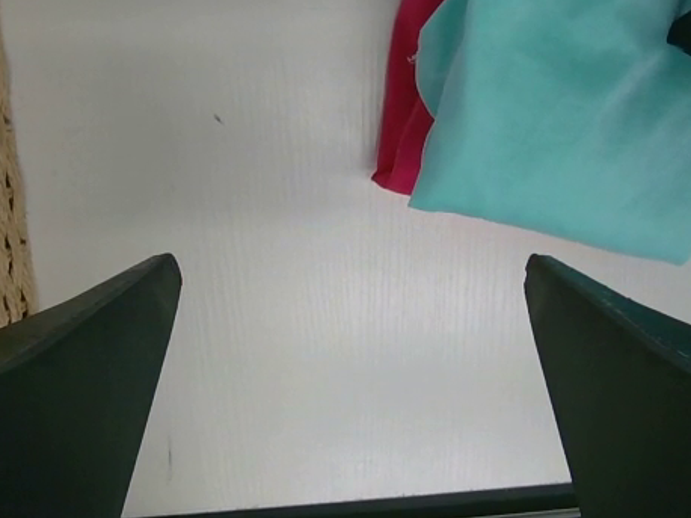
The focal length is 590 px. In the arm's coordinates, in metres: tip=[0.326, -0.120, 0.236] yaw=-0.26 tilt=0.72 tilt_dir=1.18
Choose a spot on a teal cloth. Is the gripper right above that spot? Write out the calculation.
Teal cloth: pixel (583, 129)
Where the gripper would land: (313, 162)
Gap right in the image ≈ 0.129 m
Gap up in the image ≈ 0.026 m
Image right, in the arm's axes = (cos(yaw), sin(yaw)) = (cos(-0.26), sin(-0.26)) = (0.966, -0.257)
Image up, in the arm's axes = (-sin(yaw), cos(yaw)) = (0.257, 0.966)
Move = gap right × image right + gap up × image up = 0.129 × (0.966, -0.257) + 0.026 × (0.257, 0.966) = (0.131, -0.008) m
Goal = tip + move = (0.326, -0.120) + (0.131, -0.008) = (0.457, -0.128) m
Distance to move = √(0.131² + (-0.008)²) = 0.131 m
Lined up (within 0.02 m)? 0.131 ≥ 0.02, so no
